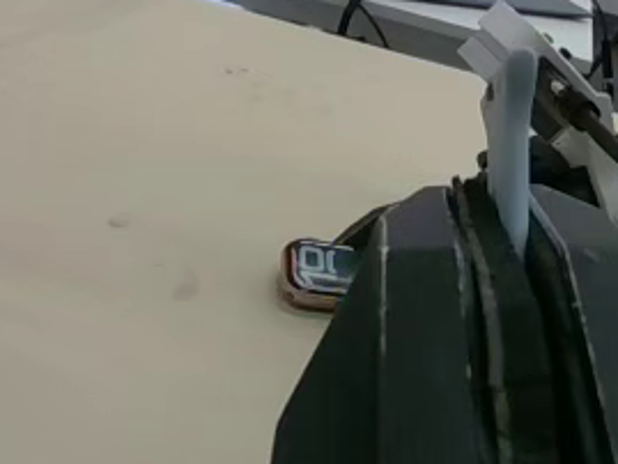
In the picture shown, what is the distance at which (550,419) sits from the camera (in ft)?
0.207

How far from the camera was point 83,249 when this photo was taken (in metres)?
0.354

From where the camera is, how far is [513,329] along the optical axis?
0.225ft

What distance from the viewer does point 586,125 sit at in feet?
0.960

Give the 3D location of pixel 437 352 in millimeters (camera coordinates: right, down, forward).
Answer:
(9, 8, 64)

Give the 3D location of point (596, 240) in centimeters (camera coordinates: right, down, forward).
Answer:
(2.4, 0.1, 7.4)

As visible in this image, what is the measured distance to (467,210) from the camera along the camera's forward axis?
0.081 m

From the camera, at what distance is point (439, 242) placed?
7.5 centimetres

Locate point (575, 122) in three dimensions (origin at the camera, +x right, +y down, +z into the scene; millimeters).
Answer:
(89, -36, 294)

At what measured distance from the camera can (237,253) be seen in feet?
1.220

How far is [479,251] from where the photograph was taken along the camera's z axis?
75mm

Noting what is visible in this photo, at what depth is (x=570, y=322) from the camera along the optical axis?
6.6 centimetres
